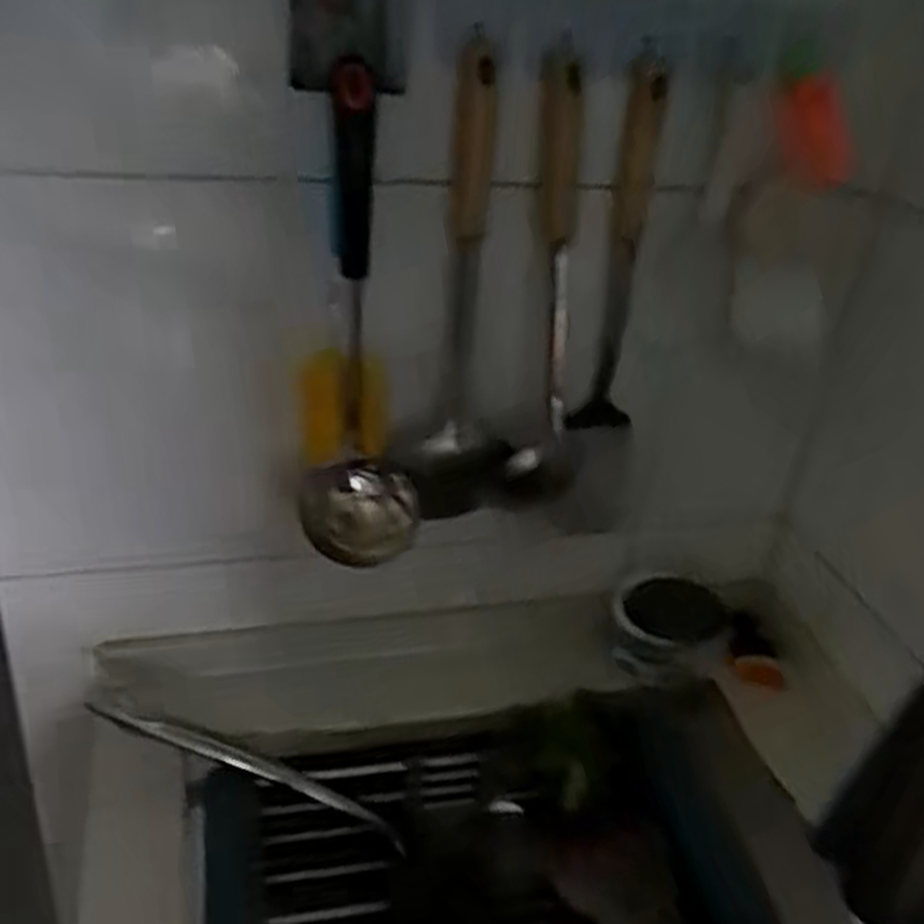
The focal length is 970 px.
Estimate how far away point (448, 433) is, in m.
0.658
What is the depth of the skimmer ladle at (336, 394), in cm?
65.7
